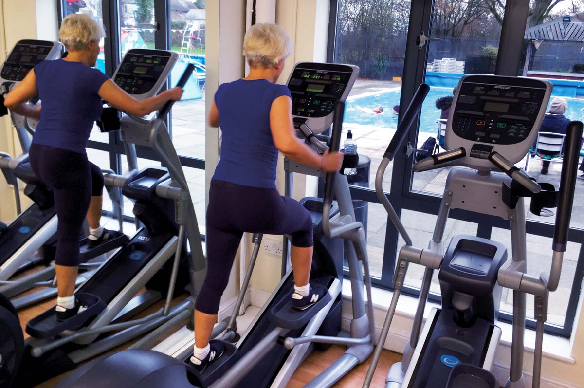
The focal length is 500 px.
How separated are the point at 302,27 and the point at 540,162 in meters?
1.58

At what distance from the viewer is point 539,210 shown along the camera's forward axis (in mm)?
1906

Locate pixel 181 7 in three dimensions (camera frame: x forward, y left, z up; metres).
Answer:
(2.80, 0.61, 1.04)

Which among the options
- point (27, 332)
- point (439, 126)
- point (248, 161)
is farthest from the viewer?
point (439, 126)

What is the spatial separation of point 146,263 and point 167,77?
3.75ft

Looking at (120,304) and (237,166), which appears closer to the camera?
(237,166)

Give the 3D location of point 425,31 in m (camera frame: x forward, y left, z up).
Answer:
(2.84, -0.75, 0.92)

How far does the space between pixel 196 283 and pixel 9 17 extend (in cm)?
178

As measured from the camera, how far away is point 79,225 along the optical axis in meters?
2.59

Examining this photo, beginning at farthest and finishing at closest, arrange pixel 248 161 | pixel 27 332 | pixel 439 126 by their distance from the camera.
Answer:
pixel 439 126 → pixel 27 332 → pixel 248 161

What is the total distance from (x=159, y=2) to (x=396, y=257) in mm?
2111

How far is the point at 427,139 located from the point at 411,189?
32 centimetres

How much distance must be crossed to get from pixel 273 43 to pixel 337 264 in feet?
4.59

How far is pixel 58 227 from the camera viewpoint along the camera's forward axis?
101 inches

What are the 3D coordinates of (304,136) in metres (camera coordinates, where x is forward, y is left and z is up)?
(2.34, -0.06, 0.27)

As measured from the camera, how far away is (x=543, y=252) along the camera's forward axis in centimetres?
332

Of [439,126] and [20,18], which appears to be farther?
[439,126]

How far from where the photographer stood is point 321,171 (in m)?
2.45

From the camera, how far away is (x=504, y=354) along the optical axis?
272 cm

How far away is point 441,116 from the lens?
300 cm

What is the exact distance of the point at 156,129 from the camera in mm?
2742

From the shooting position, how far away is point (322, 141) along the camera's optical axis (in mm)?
2512
